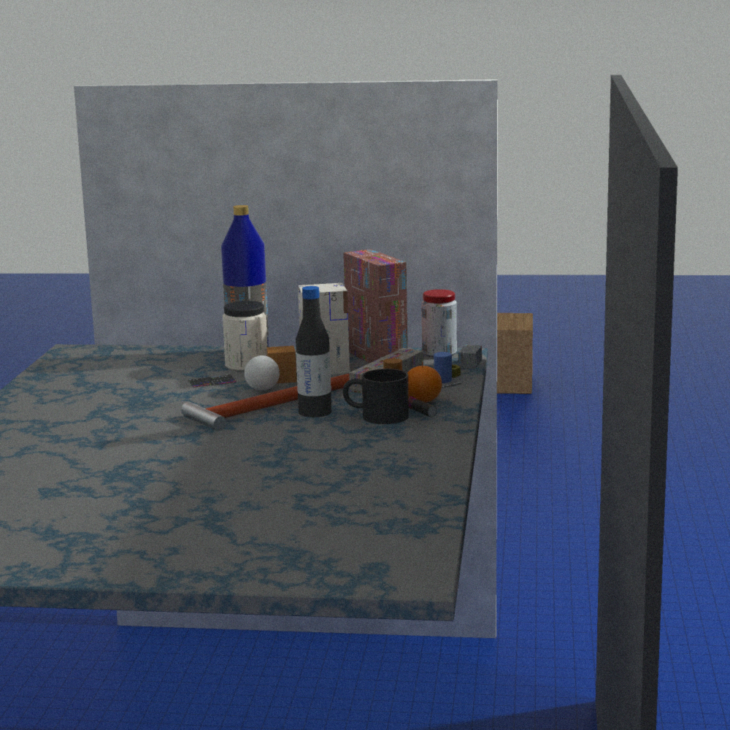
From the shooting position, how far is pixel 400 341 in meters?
2.805

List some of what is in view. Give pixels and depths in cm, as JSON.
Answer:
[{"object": "box", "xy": [375, 304], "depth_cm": 277.4}, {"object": "hammer", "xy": [247, 404], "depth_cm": 254.0}]

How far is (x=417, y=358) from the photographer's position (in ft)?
9.071

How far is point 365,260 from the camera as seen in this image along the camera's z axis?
2787 millimetres

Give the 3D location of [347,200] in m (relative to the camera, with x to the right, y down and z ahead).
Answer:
(-0.040, -0.371, 3.173)

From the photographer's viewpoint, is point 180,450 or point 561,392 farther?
point 561,392

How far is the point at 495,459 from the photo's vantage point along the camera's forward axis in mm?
3307

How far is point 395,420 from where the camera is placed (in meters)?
2.475

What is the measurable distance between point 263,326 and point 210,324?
0.524 m

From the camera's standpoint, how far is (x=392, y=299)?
2.773 m

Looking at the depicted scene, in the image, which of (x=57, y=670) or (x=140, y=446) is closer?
(x=140, y=446)

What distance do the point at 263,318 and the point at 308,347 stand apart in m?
0.333

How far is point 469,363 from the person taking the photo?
278.4 cm

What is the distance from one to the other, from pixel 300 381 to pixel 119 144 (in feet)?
3.200

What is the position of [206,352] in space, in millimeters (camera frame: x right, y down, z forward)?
(-332, -25, 2944)

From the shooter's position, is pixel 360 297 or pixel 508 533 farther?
pixel 508 533

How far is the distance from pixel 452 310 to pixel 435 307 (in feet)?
0.121

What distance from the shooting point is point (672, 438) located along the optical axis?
4792 millimetres
